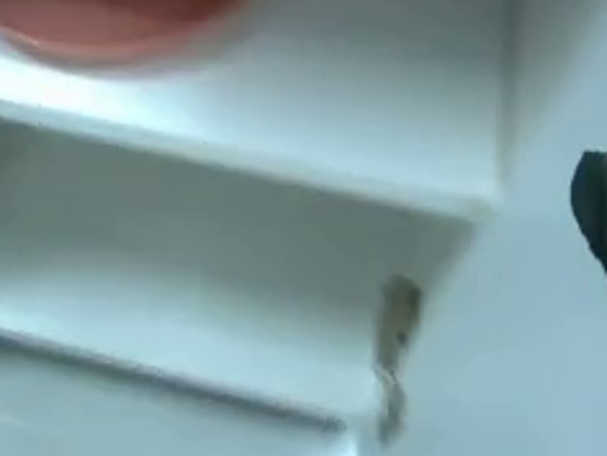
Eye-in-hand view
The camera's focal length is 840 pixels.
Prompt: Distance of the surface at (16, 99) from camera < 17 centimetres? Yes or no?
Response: No

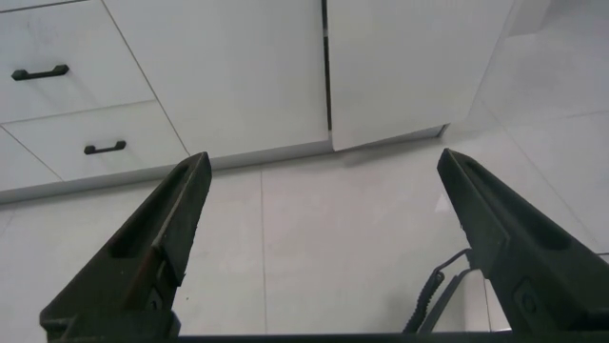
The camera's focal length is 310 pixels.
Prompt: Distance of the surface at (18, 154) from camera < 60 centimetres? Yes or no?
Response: No

